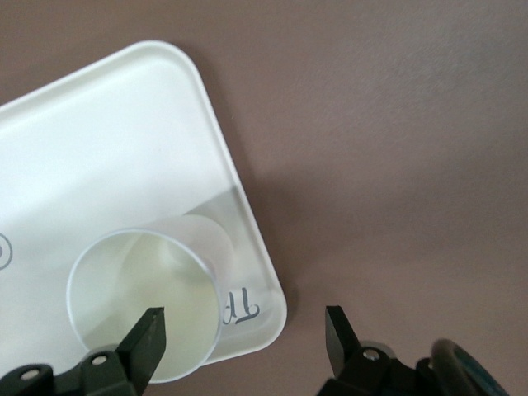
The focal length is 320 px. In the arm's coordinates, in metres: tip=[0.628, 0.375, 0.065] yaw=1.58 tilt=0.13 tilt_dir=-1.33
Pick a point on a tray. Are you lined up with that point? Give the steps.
Tray: at (116, 146)
Going straight down, the gripper lands at: (259, 274)
Gap right in the image ≈ -0.095 m
Gap up in the image ≈ 0.088 m
Image right, in the arm's axes = (cos(yaw), sin(yaw)) = (cos(1.58), sin(1.58)) = (-0.009, 1.000)
Image up, in the arm's axes = (-sin(yaw), cos(yaw)) = (-1.000, -0.009)
Move = gap right * image right + gap up * image up = -0.095 * (-0.009, 1.000) + 0.088 * (-1.000, -0.009) = (-0.087, -0.096) m
New position = tip + move = (0.628, 0.375) + (-0.087, -0.096) = (0.541, 0.279) m
Distance to move = sqrt((-0.087)^2 + (-0.096)^2) = 0.130 m
Lined up (within 0.02 m)? 0.130 >= 0.02, so no
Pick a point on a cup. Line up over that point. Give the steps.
Cup: at (169, 263)
Going straight down, the gripper lands at: (259, 274)
Gap right in the image ≈ -0.063 m
Gap up in the image ≈ 0.007 m
Image right, in the arm's axes = (cos(yaw), sin(yaw)) = (cos(1.58), sin(1.58)) = (-0.009, 1.000)
Image up, in the arm's axes = (-sin(yaw), cos(yaw)) = (-1.000, -0.009)
Move = gap right * image right + gap up * image up = -0.063 * (-0.009, 1.000) + 0.007 * (-1.000, -0.009) = (-0.006, -0.063) m
New position = tip + move = (0.628, 0.375) + (-0.006, -0.063) = (0.622, 0.312) m
Distance to move = sqrt((-0.006)^2 + (-0.063)^2) = 0.063 m
Lined up already (within 0.02 m)? 0.063 >= 0.02, so no
